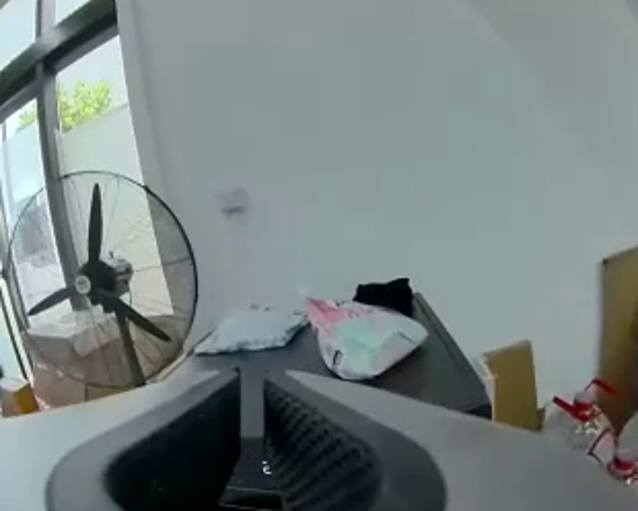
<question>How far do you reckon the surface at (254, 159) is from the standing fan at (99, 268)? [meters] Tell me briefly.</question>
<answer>Straight line: 0.7 m.</answer>
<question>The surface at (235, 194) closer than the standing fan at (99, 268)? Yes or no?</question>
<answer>No</answer>
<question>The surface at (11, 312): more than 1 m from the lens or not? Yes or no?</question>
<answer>Yes</answer>
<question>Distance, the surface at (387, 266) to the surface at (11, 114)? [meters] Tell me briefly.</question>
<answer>Roughly 3.0 m in a straight line.</answer>
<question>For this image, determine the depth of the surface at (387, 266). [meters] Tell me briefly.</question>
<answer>Roughly 1.2 m.</answer>
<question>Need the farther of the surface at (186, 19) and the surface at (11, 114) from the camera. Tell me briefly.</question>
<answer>The surface at (11, 114) is deeper.</answer>
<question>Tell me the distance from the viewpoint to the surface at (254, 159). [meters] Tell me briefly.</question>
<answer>1.2 m.</answer>
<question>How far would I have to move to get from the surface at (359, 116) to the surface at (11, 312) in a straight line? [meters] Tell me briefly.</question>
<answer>Just about 3.1 m.</answer>
